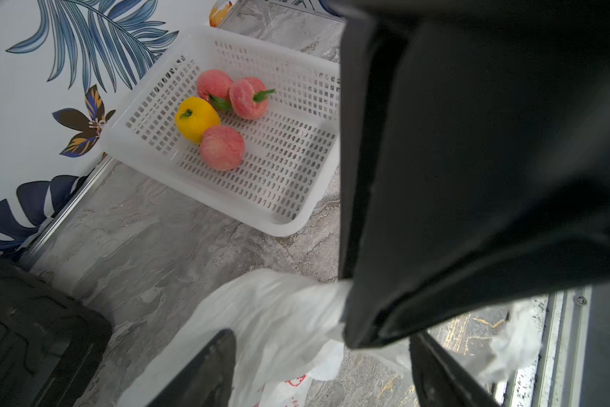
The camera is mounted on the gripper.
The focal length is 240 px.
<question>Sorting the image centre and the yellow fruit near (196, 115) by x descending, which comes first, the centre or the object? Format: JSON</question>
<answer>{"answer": "the centre"}</answer>
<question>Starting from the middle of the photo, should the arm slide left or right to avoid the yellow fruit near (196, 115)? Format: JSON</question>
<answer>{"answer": "right"}</answer>
